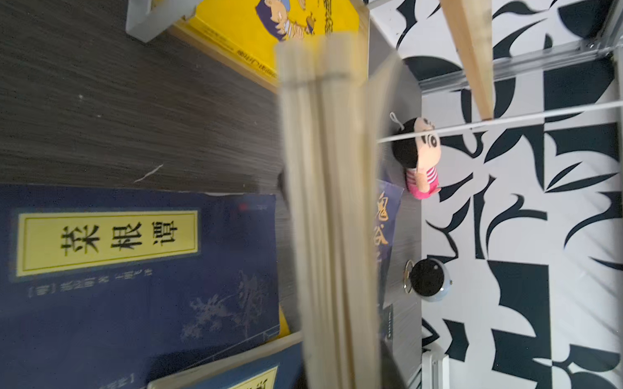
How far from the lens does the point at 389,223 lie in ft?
1.533

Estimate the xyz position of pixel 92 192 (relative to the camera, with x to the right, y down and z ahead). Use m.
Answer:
(-0.127, -0.001, 0.183)

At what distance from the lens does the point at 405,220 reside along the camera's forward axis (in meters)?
0.638

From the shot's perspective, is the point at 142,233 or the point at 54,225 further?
the point at 142,233

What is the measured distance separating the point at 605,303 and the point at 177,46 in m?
0.870

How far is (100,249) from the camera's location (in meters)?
0.186

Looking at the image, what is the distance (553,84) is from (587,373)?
0.637 m

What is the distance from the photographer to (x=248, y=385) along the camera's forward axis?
23.8 centimetres

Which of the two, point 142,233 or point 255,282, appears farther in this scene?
point 255,282

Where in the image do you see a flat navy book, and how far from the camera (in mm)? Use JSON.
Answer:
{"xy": [111, 283], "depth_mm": 189}

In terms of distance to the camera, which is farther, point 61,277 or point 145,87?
point 145,87

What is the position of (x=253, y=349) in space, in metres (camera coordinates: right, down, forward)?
(-0.050, 0.130, 0.256)

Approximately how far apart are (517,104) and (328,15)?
2.065 feet

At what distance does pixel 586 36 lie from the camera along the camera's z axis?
22.03 inches

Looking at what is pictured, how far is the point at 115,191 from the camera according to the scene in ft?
0.629

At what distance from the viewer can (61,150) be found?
0.616ft

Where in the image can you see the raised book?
(326, 242)

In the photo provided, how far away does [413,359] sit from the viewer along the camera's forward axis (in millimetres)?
658

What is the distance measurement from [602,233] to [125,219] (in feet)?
2.769
